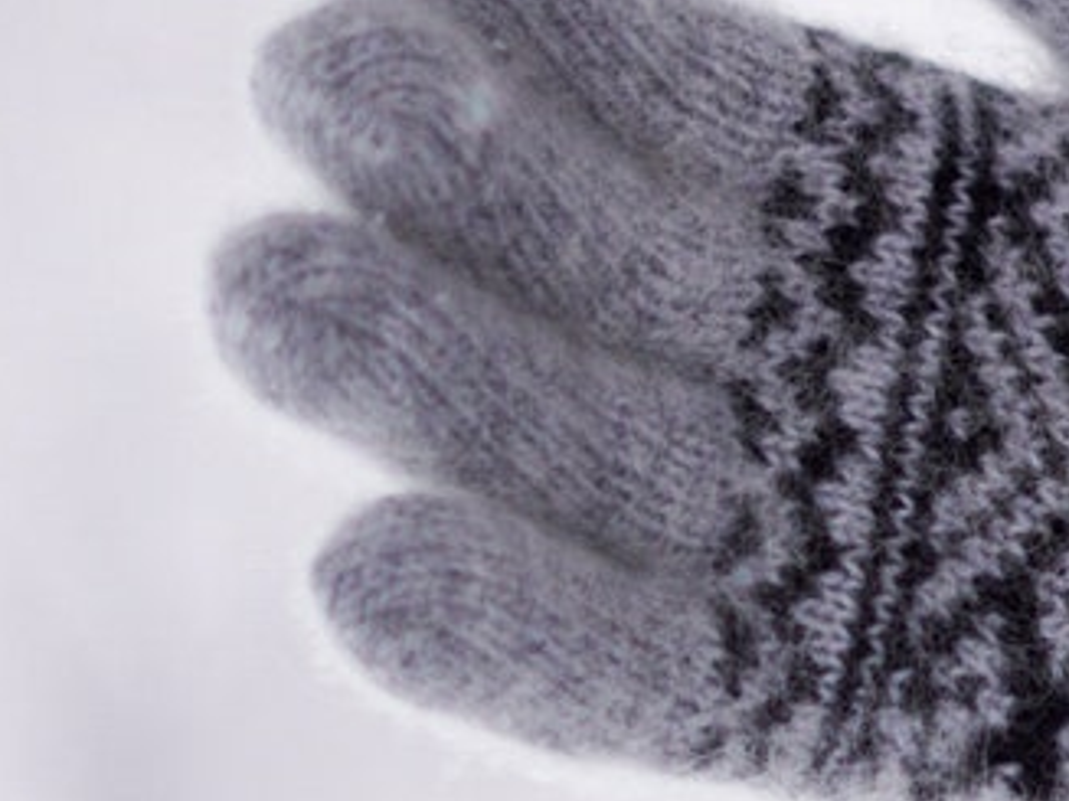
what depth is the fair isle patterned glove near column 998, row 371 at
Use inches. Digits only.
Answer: 23.0
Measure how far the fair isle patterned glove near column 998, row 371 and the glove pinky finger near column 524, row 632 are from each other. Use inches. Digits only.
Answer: 3.0
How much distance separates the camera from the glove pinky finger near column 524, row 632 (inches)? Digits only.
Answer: 21.5
